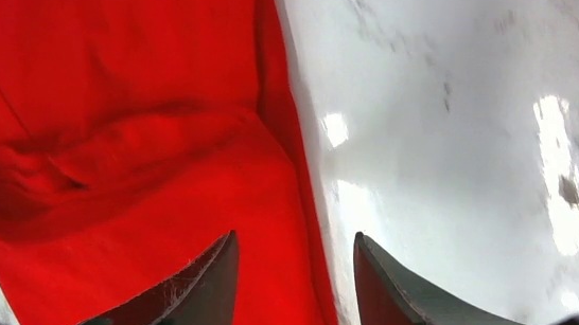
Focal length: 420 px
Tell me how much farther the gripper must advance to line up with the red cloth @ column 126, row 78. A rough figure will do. 90 millimetres
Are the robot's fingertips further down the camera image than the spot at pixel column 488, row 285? no
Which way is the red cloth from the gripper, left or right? left
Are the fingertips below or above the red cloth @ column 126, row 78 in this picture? below
